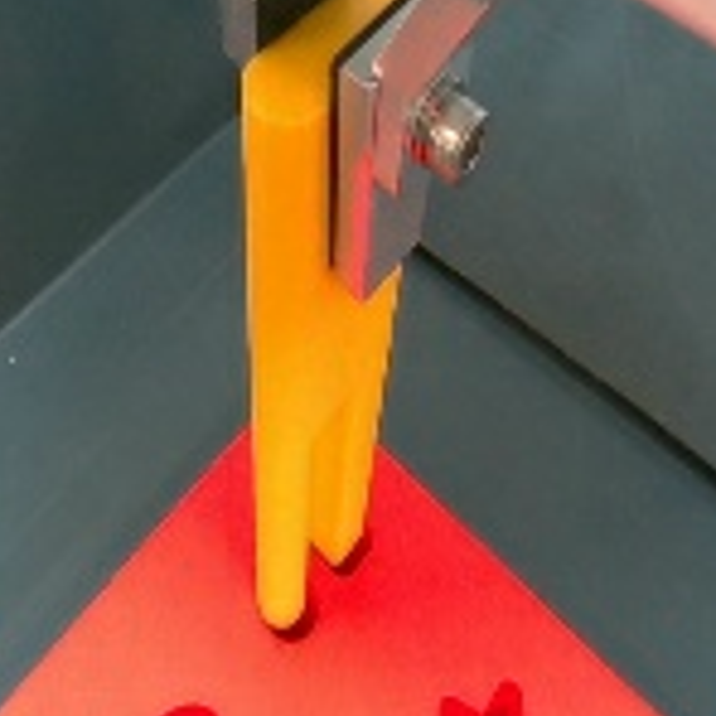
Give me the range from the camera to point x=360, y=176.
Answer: 13.2 centimeters.
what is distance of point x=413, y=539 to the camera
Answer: 25.6 centimeters.
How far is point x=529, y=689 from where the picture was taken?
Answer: 23.6 centimeters.
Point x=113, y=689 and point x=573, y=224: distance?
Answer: 24.7 centimeters.
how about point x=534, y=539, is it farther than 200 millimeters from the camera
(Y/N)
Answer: Y.
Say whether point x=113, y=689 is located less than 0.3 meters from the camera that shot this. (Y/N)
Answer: Y.
